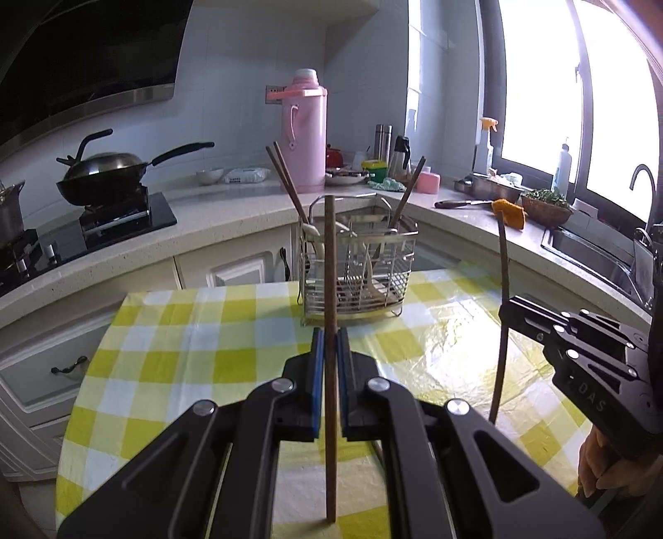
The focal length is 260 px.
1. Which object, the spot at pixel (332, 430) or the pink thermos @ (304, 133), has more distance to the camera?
I'd go with the pink thermos @ (304, 133).
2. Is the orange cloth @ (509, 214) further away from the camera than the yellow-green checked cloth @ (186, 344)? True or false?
true
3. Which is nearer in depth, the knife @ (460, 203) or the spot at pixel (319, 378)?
The spot at pixel (319, 378).
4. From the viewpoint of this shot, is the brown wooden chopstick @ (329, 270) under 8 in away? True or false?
true
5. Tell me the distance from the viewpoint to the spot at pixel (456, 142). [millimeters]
991 mm from the camera.
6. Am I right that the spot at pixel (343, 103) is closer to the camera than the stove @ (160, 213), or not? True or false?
false
